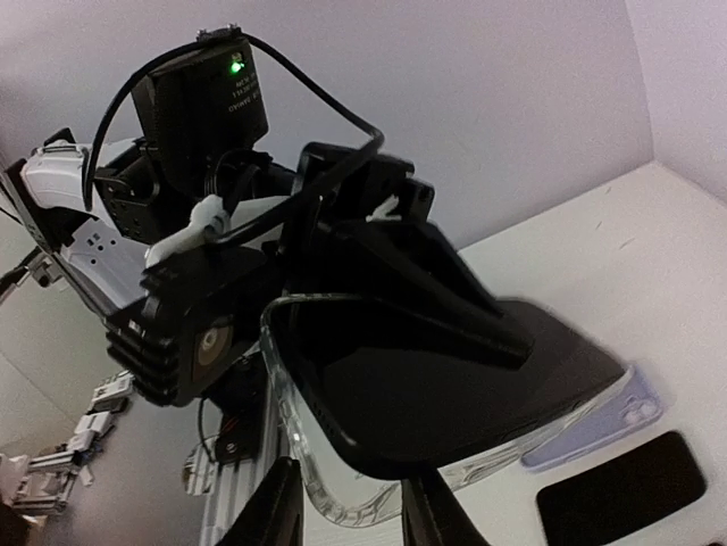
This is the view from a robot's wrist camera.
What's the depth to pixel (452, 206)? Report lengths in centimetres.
The range from the camera to pixel (452, 206) is 59.3 centimetres.

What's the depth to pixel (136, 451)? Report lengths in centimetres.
The range from the camera to pixel (136, 451) is 57.1 centimetres.

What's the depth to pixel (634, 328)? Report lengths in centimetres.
The range from the camera to pixel (634, 328) is 35.5 centimetres.

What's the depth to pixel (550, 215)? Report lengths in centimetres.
The range from the camera to pixel (550, 215) is 57.3 centimetres.

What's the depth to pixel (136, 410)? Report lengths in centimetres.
The range from the camera to pixel (136, 410) is 67.1 centimetres.

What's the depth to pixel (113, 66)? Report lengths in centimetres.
The range from the camera to pixel (113, 66) is 43.9 centimetres.

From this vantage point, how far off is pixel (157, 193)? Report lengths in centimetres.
Pixel (157, 193) lies at roughly 21.1 centimetres from the camera.

